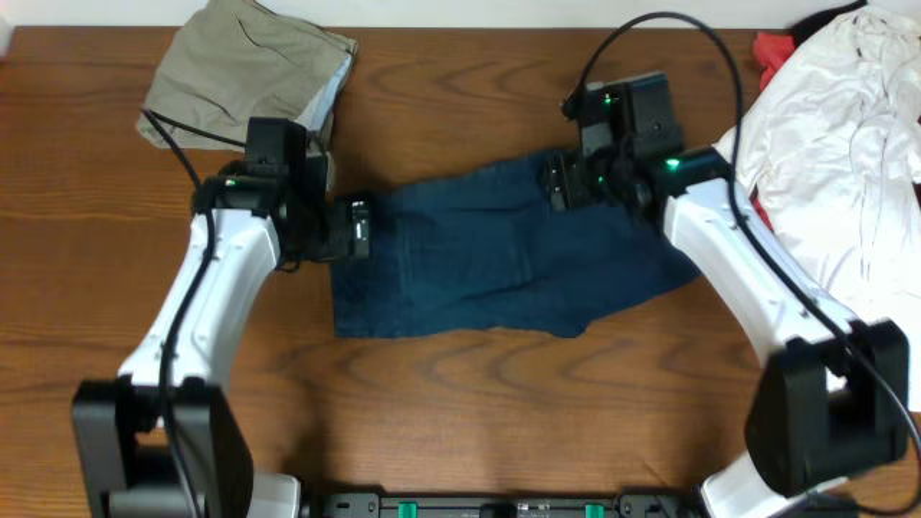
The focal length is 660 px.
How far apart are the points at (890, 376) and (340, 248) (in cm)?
52.8
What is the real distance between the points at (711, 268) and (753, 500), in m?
0.215
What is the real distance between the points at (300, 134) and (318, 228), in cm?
10.4
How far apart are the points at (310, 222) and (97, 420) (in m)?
0.322
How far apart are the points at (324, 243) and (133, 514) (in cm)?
36.5
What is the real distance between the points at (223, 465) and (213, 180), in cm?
26.1
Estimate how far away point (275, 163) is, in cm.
63.5
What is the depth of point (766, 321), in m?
0.475
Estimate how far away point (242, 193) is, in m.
0.569
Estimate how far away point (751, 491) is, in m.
0.578
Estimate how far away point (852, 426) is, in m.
0.461
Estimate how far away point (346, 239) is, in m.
0.742
